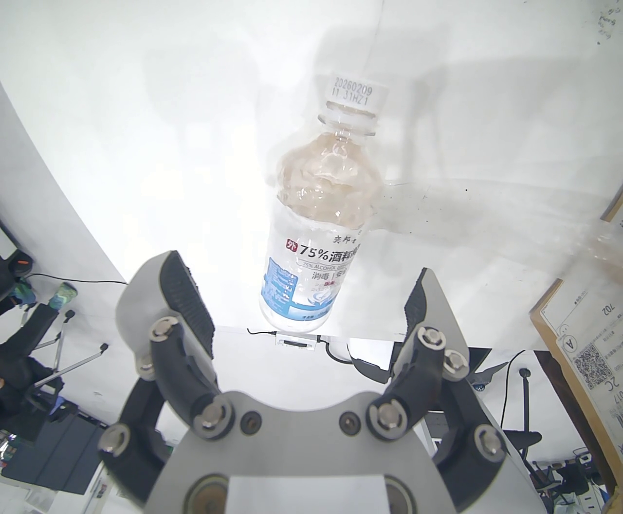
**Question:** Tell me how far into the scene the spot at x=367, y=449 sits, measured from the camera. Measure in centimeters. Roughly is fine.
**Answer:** Roughly 5 cm

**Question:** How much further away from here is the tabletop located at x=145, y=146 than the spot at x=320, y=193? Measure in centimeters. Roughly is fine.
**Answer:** Roughly 5 cm

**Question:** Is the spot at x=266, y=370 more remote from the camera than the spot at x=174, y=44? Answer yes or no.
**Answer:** Yes

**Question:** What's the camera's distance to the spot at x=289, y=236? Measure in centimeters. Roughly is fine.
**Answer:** Roughly 14 cm

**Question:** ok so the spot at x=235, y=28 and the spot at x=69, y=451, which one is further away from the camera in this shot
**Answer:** The spot at x=69, y=451

